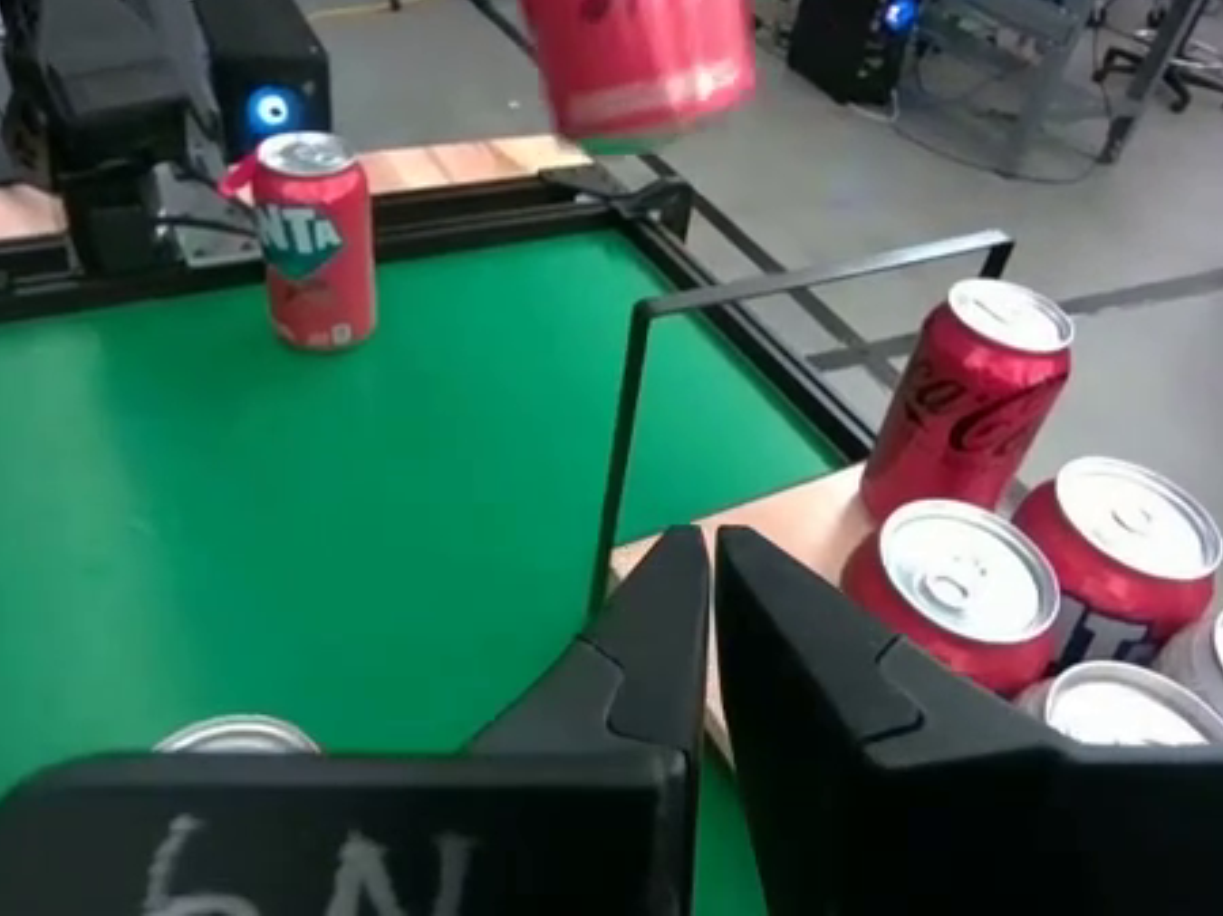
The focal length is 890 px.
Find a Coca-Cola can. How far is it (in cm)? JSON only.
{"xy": [952, 577], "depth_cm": 25.9}
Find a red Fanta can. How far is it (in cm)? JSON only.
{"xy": [631, 1], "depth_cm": 22.7}
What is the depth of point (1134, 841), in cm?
3.6
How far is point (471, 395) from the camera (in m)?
0.550
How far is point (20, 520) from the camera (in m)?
0.429
